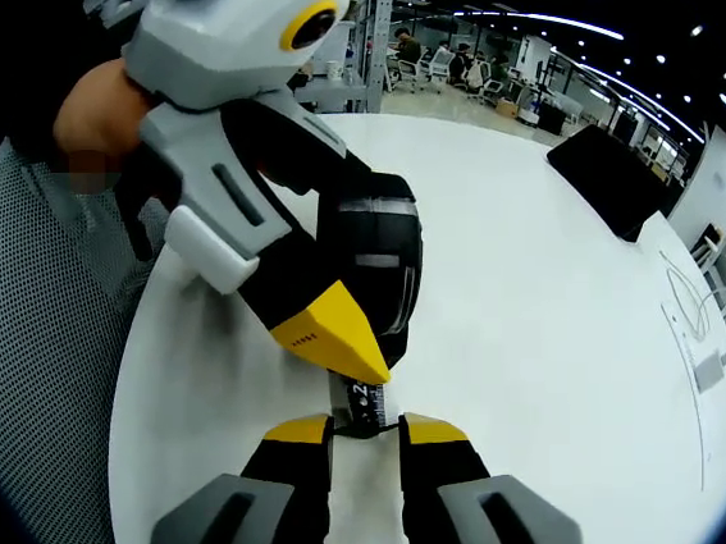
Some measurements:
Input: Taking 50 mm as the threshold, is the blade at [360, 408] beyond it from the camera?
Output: Yes.
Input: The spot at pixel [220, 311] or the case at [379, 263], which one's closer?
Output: The case at [379, 263] sits closer.
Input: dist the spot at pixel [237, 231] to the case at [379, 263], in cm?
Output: It's about 5.0 cm.
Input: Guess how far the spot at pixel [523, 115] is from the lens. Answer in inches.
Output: Roughly 139.6 in from the viewpoint.
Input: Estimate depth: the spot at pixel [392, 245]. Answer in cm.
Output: It's roughly 9.9 cm from the lens.
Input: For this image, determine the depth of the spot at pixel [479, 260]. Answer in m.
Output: Around 0.204 m.
